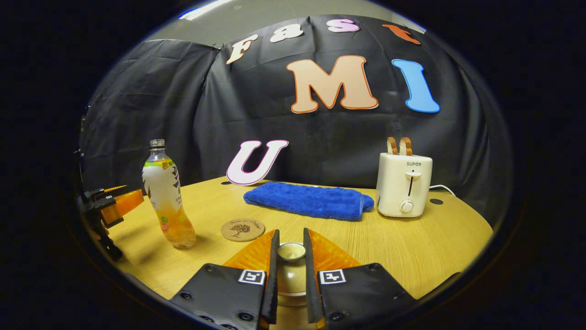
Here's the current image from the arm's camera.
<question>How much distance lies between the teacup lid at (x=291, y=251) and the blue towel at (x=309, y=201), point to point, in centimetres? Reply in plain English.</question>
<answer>Roughly 30.4 cm in a straight line.</answer>
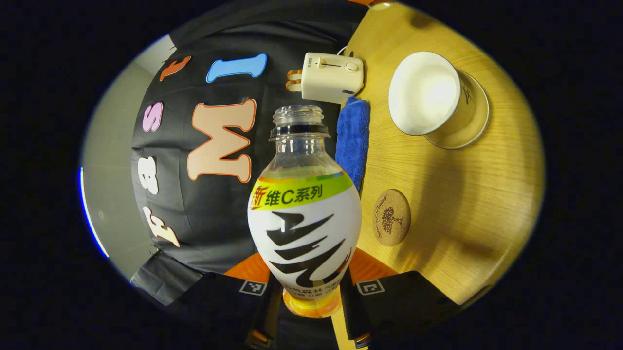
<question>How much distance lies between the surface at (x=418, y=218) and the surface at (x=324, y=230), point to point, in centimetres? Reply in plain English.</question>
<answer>Roughly 18.5 cm in a straight line.</answer>
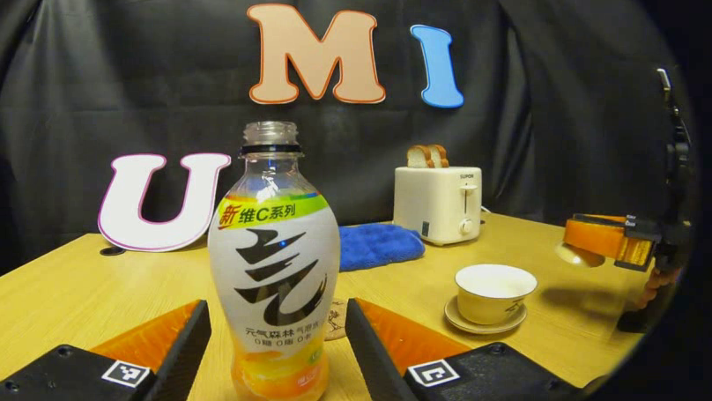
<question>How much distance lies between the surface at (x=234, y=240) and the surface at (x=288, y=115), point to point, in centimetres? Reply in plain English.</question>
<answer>Roughly 68.0 cm in a straight line.</answer>
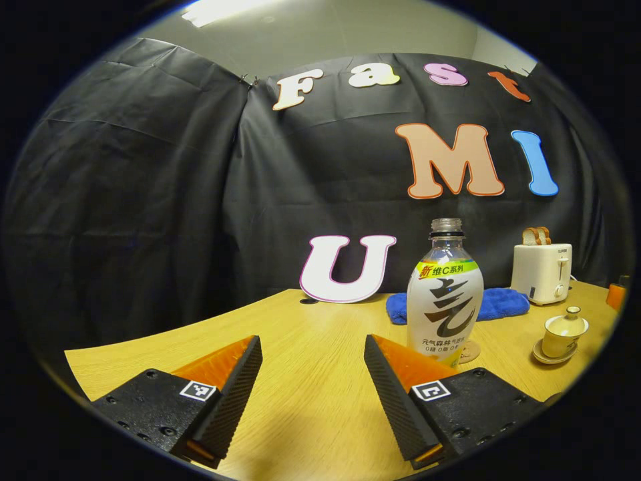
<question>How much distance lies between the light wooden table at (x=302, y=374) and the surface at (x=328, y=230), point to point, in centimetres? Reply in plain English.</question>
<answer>Roughly 69.3 cm in a straight line.</answer>
